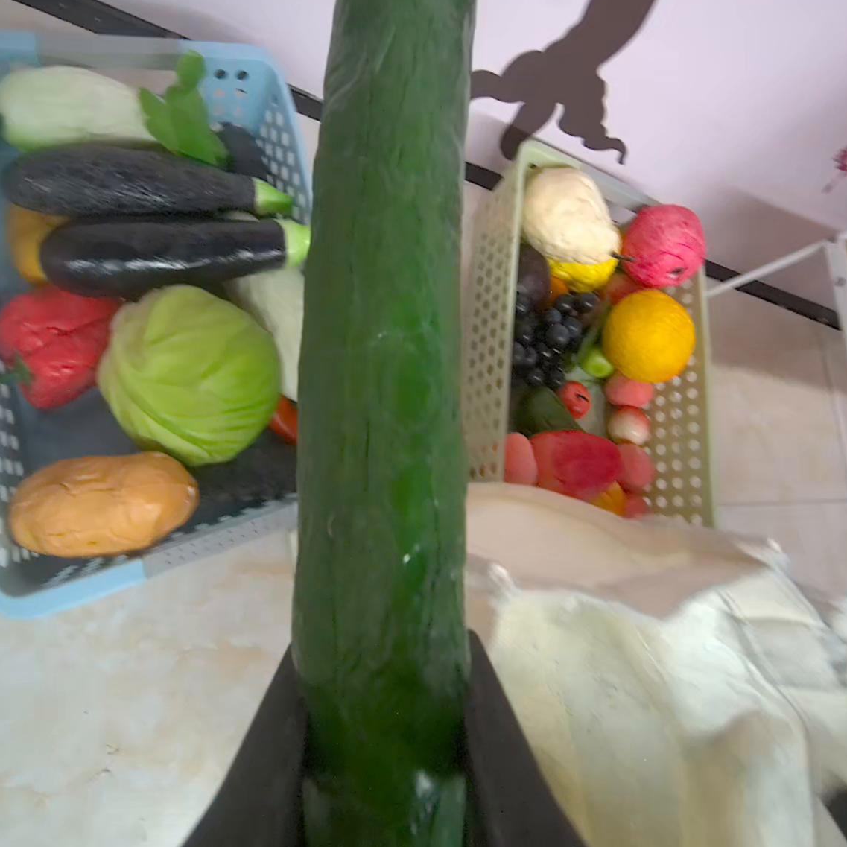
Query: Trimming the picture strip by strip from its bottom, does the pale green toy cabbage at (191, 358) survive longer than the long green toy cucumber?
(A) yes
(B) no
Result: A
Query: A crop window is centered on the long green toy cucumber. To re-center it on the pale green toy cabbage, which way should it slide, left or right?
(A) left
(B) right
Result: A
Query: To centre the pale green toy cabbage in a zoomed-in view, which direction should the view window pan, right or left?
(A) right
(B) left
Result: B
